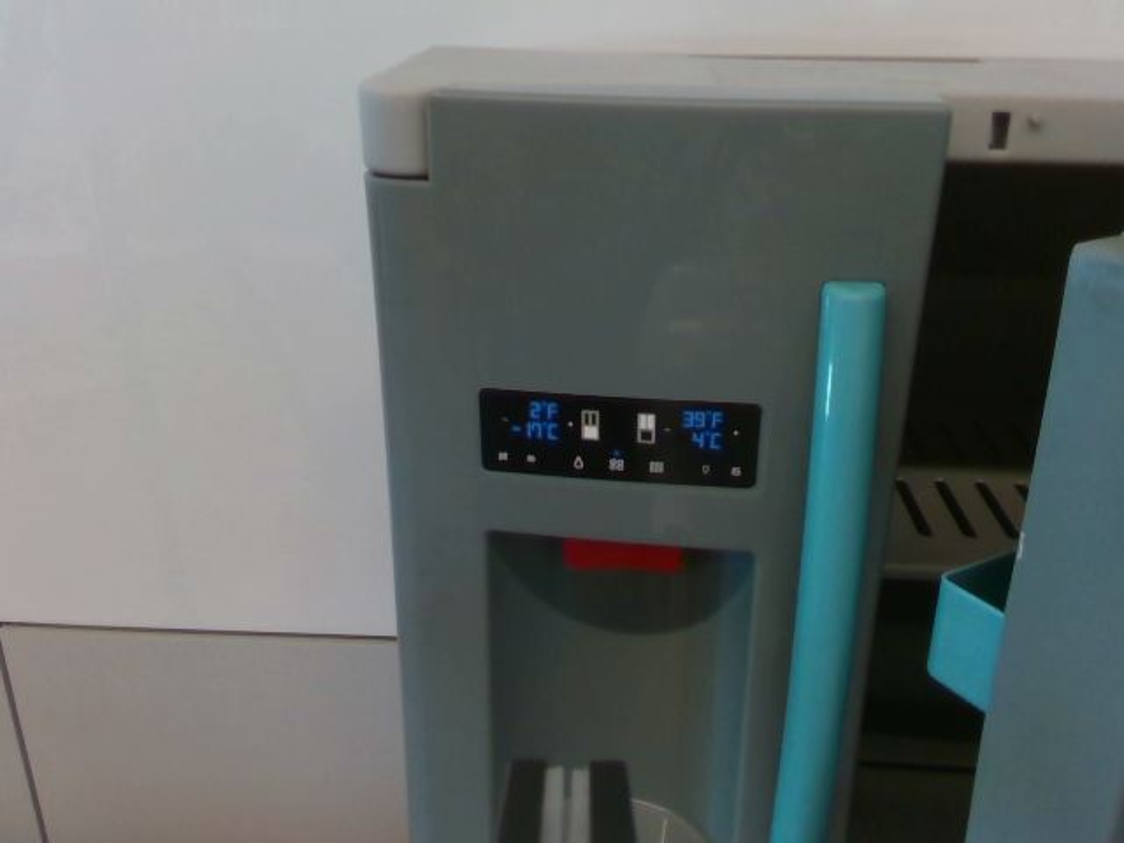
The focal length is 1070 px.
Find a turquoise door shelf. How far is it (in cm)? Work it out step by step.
Position in the image: (975, 626)
Endpoints: (956, 692), (978, 562)
Size in pixels = sqrt((978 - 956)**2 + (692 - 562)**2) = 132 px
True size ~ 4.1 cm
Distance = focal length * true size / size in pixels = 1070 * 4.1 / 132 = 33.2 cm
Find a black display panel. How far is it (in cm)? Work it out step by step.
Position in the image: (619, 436)
Endpoints: (481, 430), (758, 446)
Size in pixels = sqrt((758 - 481)**2 + (446 - 430)**2) = 277 px
True size ~ 8.9 cm
Distance = focal length * true size / size in pixels = 1070 * 8.9 / 277 = 34.4 cm
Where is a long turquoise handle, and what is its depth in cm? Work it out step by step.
Position in the image: (829, 562)
Endpoints: (801, 560), (863, 566)
Size in pixels = sqrt((863 - 801)**2 + (566 - 560)**2) = 62 px
True size ~ 1.9 cm
Distance = focal length * true size / size in pixels = 1070 * 1.9 / 62 = 32.8 cm
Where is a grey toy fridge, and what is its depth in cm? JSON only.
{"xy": [650, 229], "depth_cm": 31.4}
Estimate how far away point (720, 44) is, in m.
0.504
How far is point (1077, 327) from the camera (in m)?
0.272
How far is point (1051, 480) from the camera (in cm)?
28.7
